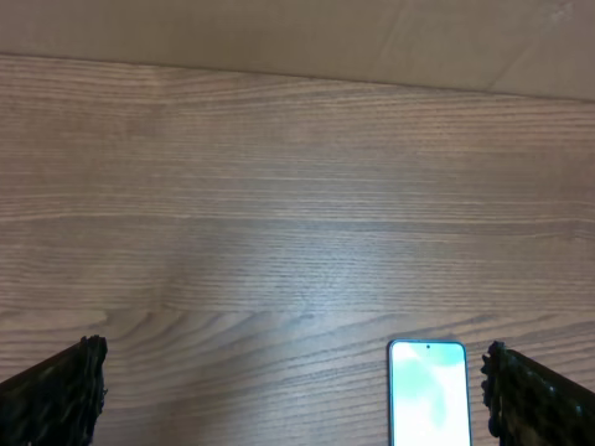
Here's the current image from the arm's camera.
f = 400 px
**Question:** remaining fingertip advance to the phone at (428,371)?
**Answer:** ~207 mm

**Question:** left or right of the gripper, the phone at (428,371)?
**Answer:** right

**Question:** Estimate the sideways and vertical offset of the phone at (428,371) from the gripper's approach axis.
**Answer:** right 122 mm, then down 218 mm

